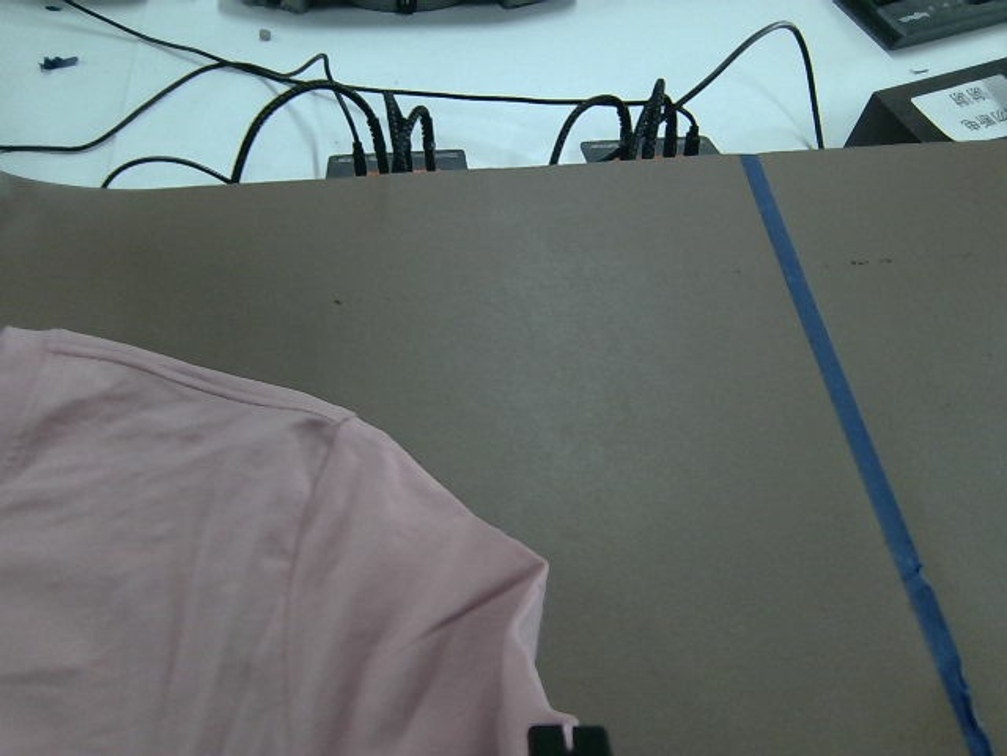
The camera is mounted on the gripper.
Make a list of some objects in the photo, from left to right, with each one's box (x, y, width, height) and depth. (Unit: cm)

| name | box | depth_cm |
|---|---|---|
| black electronic device | [326, 150, 141, 28] | 48.4 |
| black electronic device | [581, 135, 140, 27] | 50.6 |
| black box | [845, 58, 162, 88] | 47.0 |

